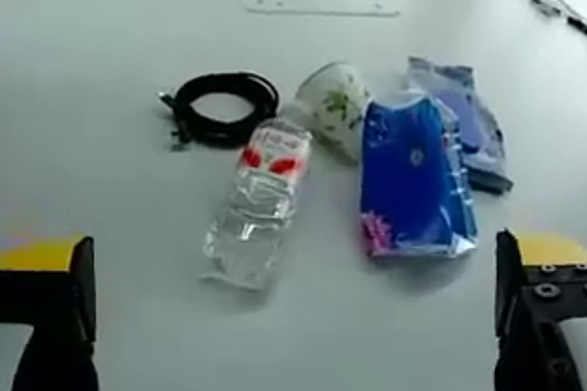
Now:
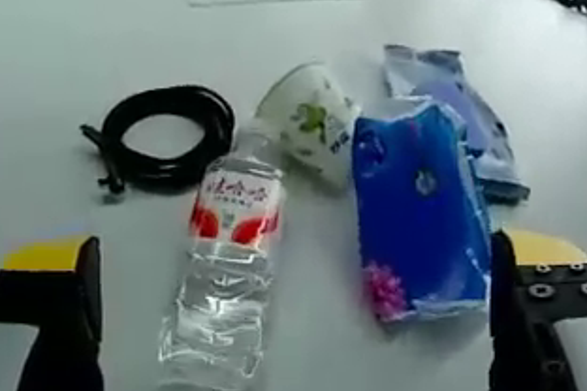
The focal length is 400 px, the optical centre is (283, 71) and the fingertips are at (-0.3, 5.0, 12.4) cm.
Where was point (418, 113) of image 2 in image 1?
[415, 104]
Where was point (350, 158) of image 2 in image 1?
[362, 134]
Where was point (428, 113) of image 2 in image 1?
[421, 104]
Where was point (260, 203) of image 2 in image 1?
[293, 150]
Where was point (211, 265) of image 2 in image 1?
[247, 199]
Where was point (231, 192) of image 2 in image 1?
[272, 141]
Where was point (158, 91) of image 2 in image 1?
[220, 75]
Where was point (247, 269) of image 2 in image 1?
[275, 202]
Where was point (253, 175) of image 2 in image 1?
[289, 133]
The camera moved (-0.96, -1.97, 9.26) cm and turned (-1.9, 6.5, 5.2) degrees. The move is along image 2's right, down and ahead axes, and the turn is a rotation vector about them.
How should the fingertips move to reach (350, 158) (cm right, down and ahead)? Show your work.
In image 1: (362, 134)
Lens distortion: small
With the camera's turn undone = (362, 134) rotated by (1.9, -6.5, -5.2) degrees = (320, 114)
Parallax in y = 114 − 158 = -44 px
Pixels from centre = 114 − 71 = 43 px
Depth = (focal length × move down − pixels from centre × move ahead) / parallax = (400 × (-1.97) − 43 × 9.26) / (-44) = (-788 − 398.18) / (-44) = -1186.18 / (-44) = 27.0 cm
Right of the camera ≈ 4.7 cm
Down from the camera ≈ 6.1 cm
From the fingertips = (right, down, depth) − fingertips = (4.7, 6.1, 27.0) − (-0.3, 5.0, 12.4) = (5.0, 1.1, 14.6) cm
If I closed now, would that point be between the fingertips? no
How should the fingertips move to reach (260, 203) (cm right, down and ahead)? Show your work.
In image 1: (293, 150)
Lens distortion: small
With the camera's turn undone = (293, 150) rotated by (1.9, -6.5, -5.2) degrees = (254, 137)
Parallax in y = 137 − 203 = -66 px
Pixels from centre = 137 − 71 = 66 px
Depth = (focal length × move down − pixels from centre × move ahead) / parallax = (400 × (-1.97) − 66 × 9.26) / (-66) = (-788 − 611.16) / (-66) = -1399.16 / (-66) = 21.2 cm
Right of the camera ≈ -1.3 cm
Down from the camera ≈ 7.3 cm
From the fingertips = (right, down, depth) − fingertips = (-1.3, 7.3, 21.2) − (-0.3, 5.0, 12.4) = (-1.0, 2.3, 8.8) cm
If I closed now, would that point be between the fingertips? no
